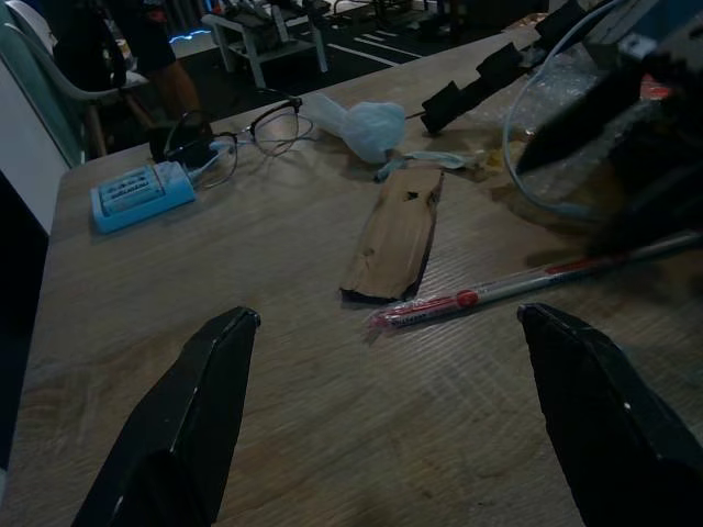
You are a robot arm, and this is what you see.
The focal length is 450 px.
Give me the depth of the surface at <580, 208>.
Options: 29.2 cm | 7.1 cm | 14.4 cm
29.2 cm
Which of the surface at <259, 385> and the surface at <68, 318> is at the front, depth-wise?
Options: the surface at <68, 318> | the surface at <259, 385>
the surface at <259, 385>
Give me the direct distance from the surface at <447, 134> to the surface at <185, 289>.
Options: 27.3 cm | 46.5 cm | 79.3 cm
27.3 cm
